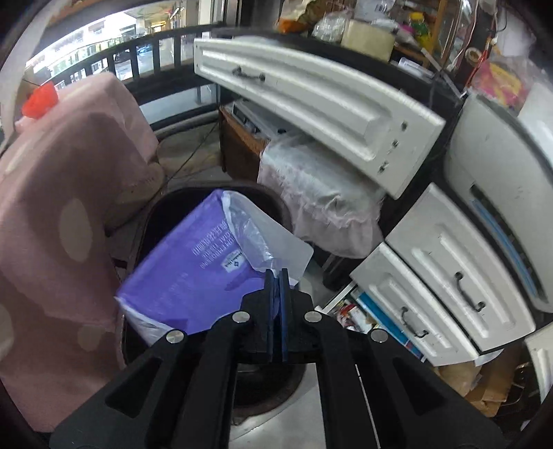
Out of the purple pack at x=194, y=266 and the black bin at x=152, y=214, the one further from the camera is the black bin.
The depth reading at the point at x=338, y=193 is 16.2 in.
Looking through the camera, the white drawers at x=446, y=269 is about 12.1 in away.
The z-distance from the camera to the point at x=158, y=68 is 34.1 in.
